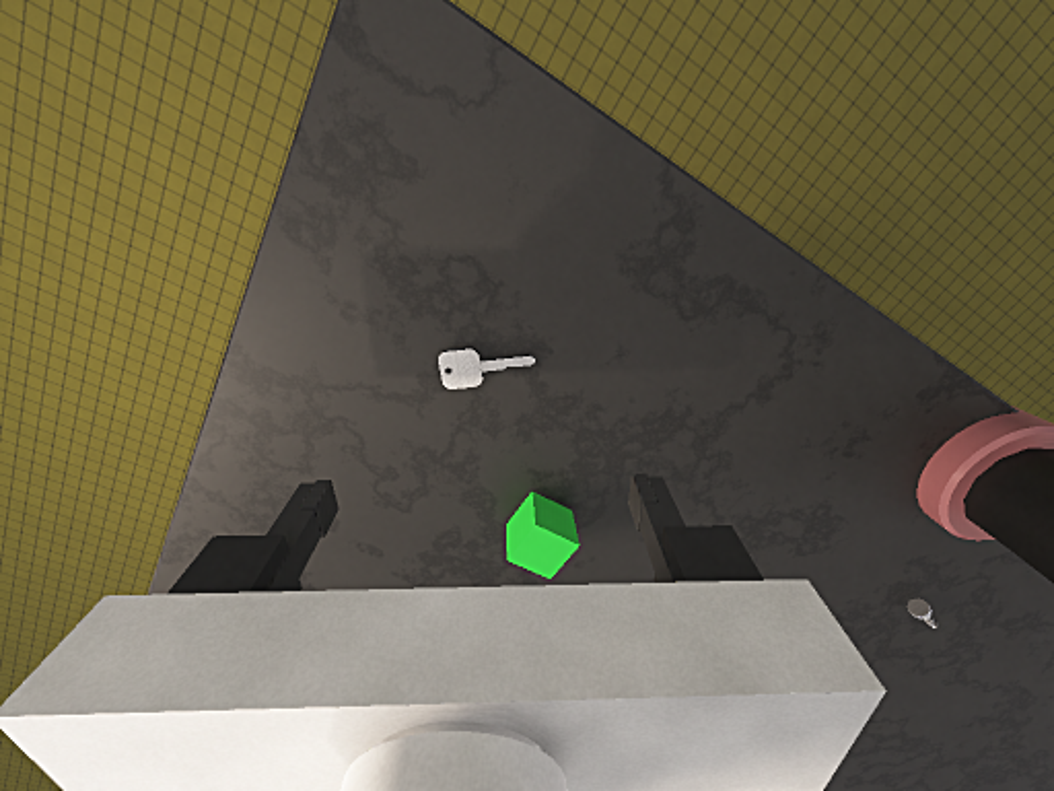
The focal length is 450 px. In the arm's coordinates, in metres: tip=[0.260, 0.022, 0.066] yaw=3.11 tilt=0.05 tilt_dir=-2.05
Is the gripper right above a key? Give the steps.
Key: pixel (472, 367)
Where the gripper would land: (490, 382)
Error right in the image ≈ -0.009 m
Error up in the image ≈ 0.011 m
Image right, in the arm's axes = (cos(yaw), sin(yaw)) = (cos(3.11), sin(3.11)) = (-1.000, 0.032)
Image up, in the arm's axes = (-sin(yaw), cos(yaw)) = (-0.032, -1.000)
Move = error right · image right + error up · image up = -0.009 · (-1.000, 0.032) + 0.011 · (-0.032, -1.000) = (0.009, -0.011) m
Target = tip + move = (0.260, 0.022) + (0.009, -0.011) = (0.269, 0.011) m
Distance to move = √(0.009² + (-0.011)²) = 0.014 m
Lined up (within 0.02 m)? 0.014 < 0.02, so yes
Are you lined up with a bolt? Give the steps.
Bolt: pixel (921, 610)
Where the gripper would land: (490, 382)
Error right in the image ≈ 0.327 m
Error up in the image ≈ -0.195 m
Image right, in the arm's axes = (cos(yaw), sin(yaw)) = (cos(3.11), sin(3.11)) = (-1.000, 0.032)
Image up, in the arm's axes = (-sin(yaw), cos(yaw)) = (-0.032, -1.000)
Move = error right · image right + error up · image up = 0.327 · (-1.000, 0.032) + (-0.195) · (-0.032, -1.000) = (-0.321, 0.205) m
Target = tip + move = (0.260, 0.022) + (-0.321, 0.205) = (-0.061, 0.227) m
Distance to move = √((-0.321)² + 0.205²) = 0.381 m
Lined up (within 0.02 m)? 0.381 ≥ 0.02, so no
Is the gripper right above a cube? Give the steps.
Cube: pixel (540, 536)
Where the gripper would land: (490, 382)
Error right in the image ≈ 0.028 m
Error up in the image ≈ -0.087 m
Image right, in the arm's axes = (cos(yaw), sin(yaw)) = (cos(3.11), sin(3.11)) = (-1.000, 0.032)
Image up, in the arm's axes = (-sin(yaw), cos(yaw)) = (-0.032, -1.000)
Move = error right · image right + error up · image up = 0.028 · (-1.000, 0.032) + (-0.087) · (-0.032, -1.000) = (-0.025, 0.088) m
Target = tip + move = (0.260, 0.022) + (-0.025, 0.088) = (0.235, 0.110) m
Distance to move = √((-0.025)² + 0.088²) = 0.091 m
Lined up (within 0.02 m)? 0.091 ≥ 0.02, so no
